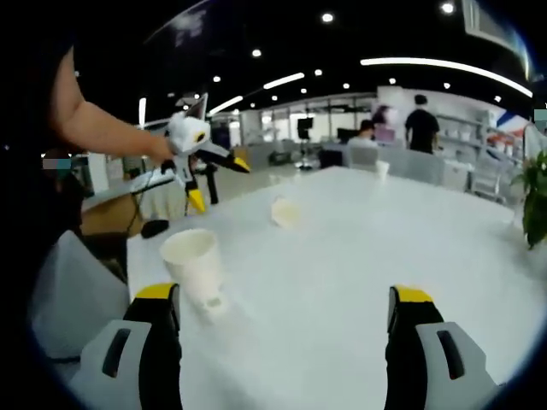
range the tipped cup at pixel (286, 211) to the small white cup at pixel (382, 168) (mm) = 628
farther from lens, the tipped cup at pixel (286, 211) or the small white cup at pixel (382, 168) = small white cup
the table at pixel (359, 256) to the surface at (397, 121) dist (mm) = 3135
the surface at (132, 241) distance from the surface at (223, 101) (mm) = 6221
depth to the table at pixel (359, 256) (mm) = 308
dist the surface at (340, 341) to the surface at (307, 71) (mm) = 5001
the surface at (307, 71) camera depth (mm) = 3587
which farther the surface at (178, 281) vs the surface at (223, 101) = surface at (223, 101)
